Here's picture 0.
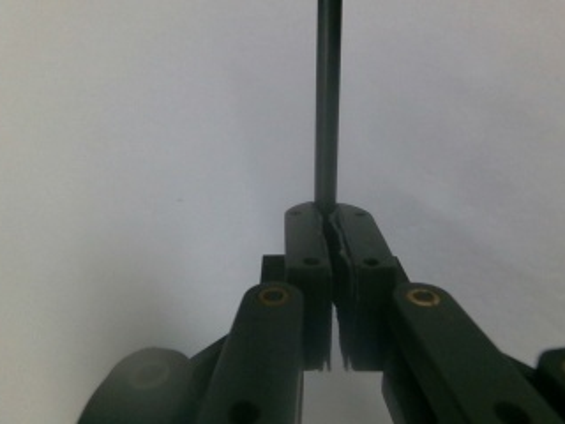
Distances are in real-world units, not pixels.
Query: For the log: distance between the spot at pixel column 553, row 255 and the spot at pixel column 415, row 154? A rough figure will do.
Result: 0.06 meters
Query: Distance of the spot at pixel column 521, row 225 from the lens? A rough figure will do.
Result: 0.14 meters
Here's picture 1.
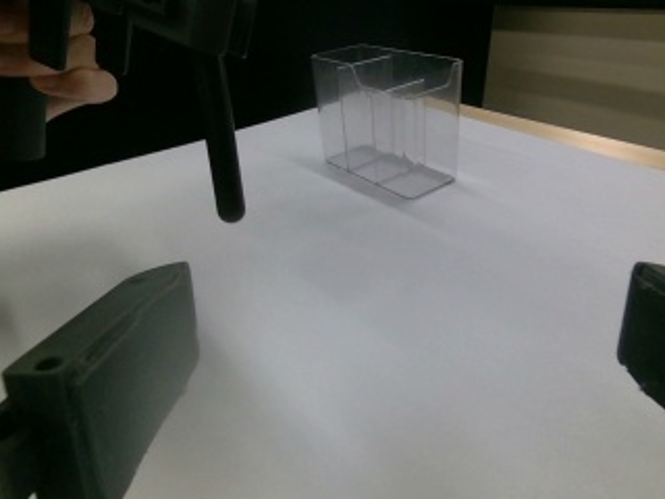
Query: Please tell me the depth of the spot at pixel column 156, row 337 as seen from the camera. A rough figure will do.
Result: 0.08 meters
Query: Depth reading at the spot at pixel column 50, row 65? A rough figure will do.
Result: 0.19 meters
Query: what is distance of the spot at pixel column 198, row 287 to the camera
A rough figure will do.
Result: 0.30 meters
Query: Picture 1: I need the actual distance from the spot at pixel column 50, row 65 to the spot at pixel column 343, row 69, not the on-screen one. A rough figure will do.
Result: 0.23 meters
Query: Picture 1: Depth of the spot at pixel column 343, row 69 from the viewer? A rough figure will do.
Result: 0.37 meters
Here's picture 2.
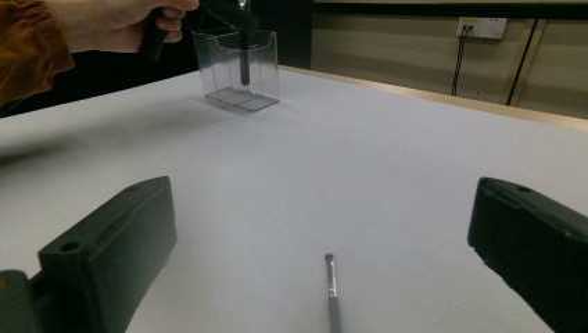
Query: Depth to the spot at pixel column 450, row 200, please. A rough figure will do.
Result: 0.25 meters
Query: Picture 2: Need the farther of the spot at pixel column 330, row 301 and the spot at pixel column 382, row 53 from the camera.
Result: The spot at pixel column 382, row 53
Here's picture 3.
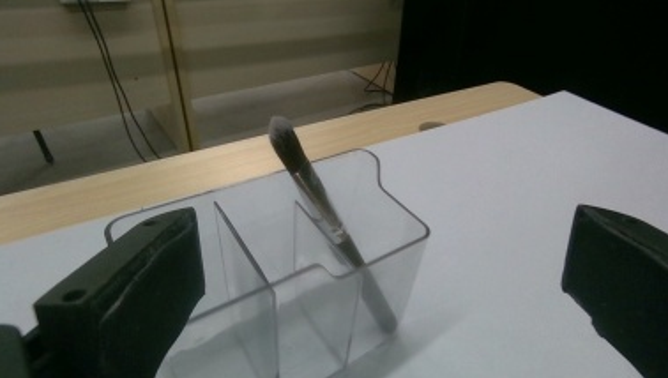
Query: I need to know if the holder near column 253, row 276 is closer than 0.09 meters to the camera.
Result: Nope
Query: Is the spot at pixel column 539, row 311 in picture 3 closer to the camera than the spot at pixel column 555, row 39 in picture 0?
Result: Nope
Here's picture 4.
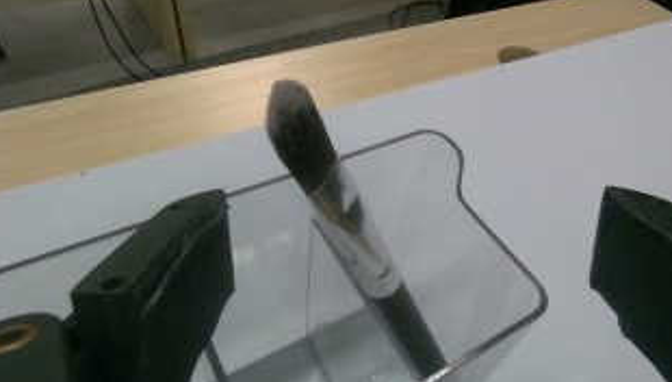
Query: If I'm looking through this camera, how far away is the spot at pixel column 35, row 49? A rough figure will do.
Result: 1.47 meters
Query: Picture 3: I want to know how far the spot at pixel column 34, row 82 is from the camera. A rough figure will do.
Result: 1.09 meters
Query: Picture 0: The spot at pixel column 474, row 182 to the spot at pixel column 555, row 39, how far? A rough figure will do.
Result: 0.08 meters
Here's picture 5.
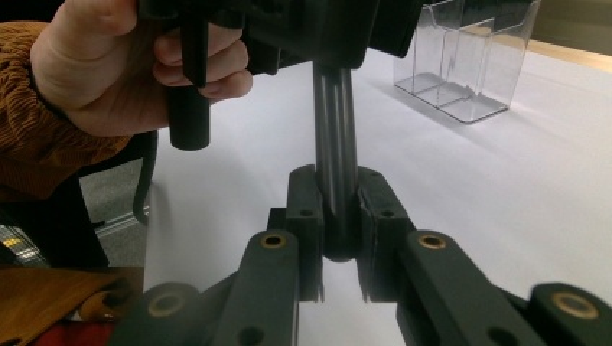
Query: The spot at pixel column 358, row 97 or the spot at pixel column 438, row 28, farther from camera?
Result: The spot at pixel column 358, row 97
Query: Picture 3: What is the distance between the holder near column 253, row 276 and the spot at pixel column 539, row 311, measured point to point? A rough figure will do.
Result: 0.20 meters
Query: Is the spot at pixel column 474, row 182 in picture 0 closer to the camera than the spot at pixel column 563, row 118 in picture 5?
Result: Yep
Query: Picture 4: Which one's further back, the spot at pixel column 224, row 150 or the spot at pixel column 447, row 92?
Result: The spot at pixel column 447, row 92
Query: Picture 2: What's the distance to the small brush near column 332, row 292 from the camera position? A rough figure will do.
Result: 0.18 meters
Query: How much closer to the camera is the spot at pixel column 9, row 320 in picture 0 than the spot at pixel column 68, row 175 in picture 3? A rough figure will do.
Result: 1.26 meters
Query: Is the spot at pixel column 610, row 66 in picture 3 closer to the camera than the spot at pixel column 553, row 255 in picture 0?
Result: Nope
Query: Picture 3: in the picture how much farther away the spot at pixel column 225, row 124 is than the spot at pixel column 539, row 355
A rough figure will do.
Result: 1.50 meters
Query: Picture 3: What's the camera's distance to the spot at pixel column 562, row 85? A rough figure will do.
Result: 1.09 meters
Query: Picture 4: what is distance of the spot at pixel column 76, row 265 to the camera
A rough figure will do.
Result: 0.11 meters
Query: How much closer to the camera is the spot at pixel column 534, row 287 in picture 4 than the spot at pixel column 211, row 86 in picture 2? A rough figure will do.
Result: 0.35 meters
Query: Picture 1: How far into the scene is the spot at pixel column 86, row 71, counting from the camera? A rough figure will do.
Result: 0.22 meters
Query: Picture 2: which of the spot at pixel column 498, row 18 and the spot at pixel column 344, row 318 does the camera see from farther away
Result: The spot at pixel column 498, row 18
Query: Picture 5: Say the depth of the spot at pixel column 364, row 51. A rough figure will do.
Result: 0.09 meters
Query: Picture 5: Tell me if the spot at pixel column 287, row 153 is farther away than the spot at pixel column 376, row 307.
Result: Yep
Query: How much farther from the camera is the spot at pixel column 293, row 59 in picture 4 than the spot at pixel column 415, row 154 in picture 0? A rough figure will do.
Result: 0.22 meters
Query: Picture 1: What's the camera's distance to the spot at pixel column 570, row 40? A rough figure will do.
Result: 1.33 meters
